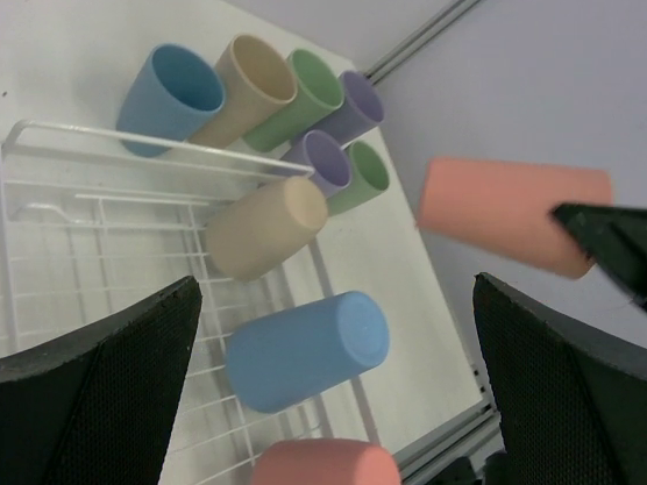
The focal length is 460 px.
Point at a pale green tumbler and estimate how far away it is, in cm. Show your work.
Position in the image: (325, 86)
Edge pixels: (279, 144), (325, 62)
Size in pixels = √((325 − 279)² + (144 − 62)²) = 94 px
True size ≈ 12.1 cm
Distance = focal length × true size / size in pixels = 460 × 12.1 / 94 = 59.2 cm
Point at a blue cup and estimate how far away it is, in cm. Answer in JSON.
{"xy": [286, 356], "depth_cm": 35.7}
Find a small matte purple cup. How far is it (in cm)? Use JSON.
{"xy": [333, 166], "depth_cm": 57.5}
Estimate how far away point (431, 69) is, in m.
0.933
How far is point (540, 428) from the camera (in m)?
0.099
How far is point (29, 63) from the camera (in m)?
0.432
